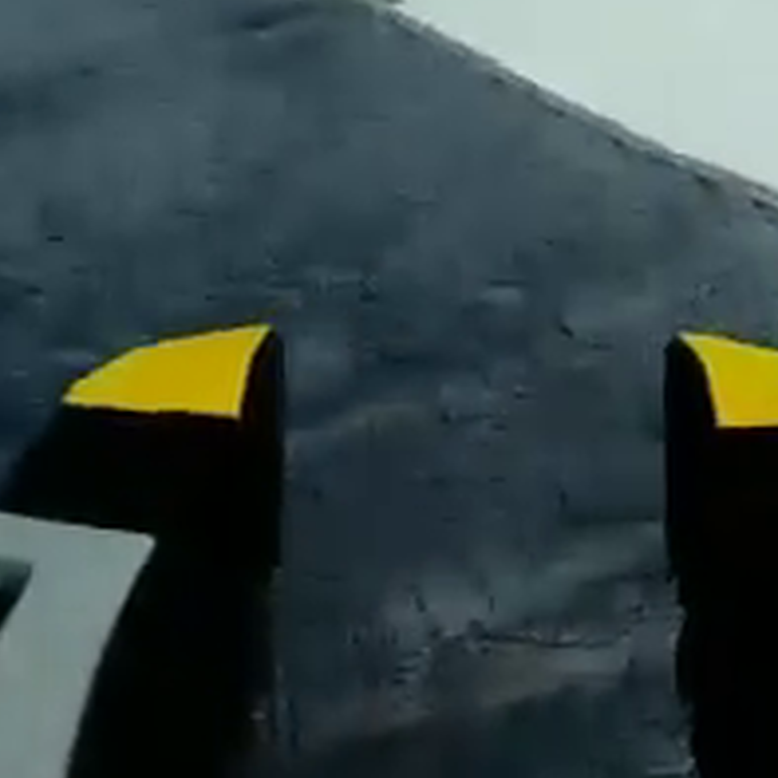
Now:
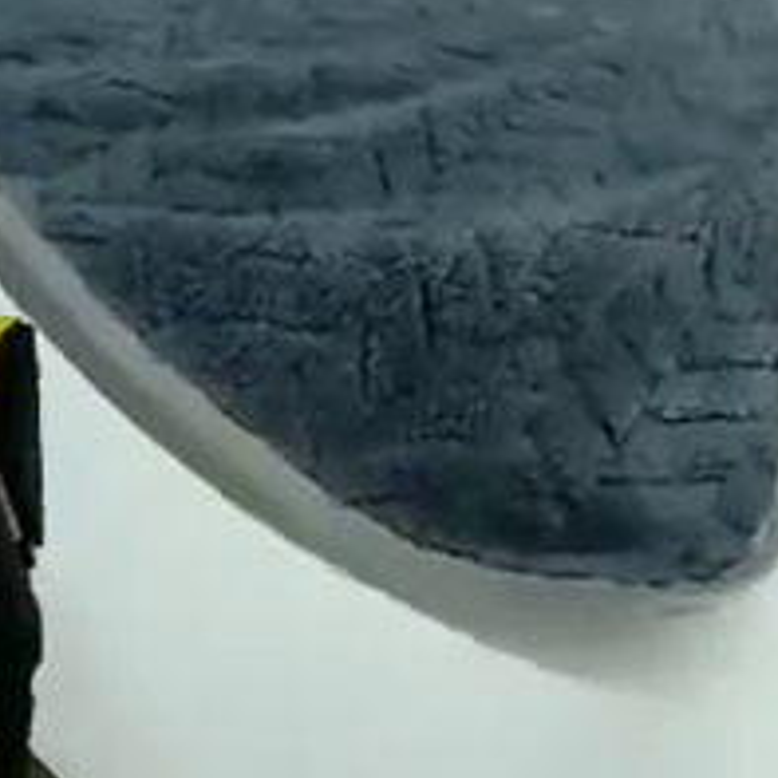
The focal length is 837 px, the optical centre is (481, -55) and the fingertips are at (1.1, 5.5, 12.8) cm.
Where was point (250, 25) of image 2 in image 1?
[152, 302]
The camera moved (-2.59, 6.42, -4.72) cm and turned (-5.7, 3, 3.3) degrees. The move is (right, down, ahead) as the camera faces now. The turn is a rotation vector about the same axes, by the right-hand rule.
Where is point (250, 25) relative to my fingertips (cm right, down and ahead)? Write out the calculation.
Match in image 1: (152, 302)
Lens distortion: too large to triangulate
Estimated depth ≈ 27.6 cm
Right of the camera ≈ -7.8 cm
Down from the camera ≈ 2.7 cm
Offset = (right, down, depth) - fingertips = (-7.8, 2.7, 27.6) - (1.1, 5.5, 12.8) = (-8.9, -2.8, 14.8) cm
Is that point where the fingertips would close? no
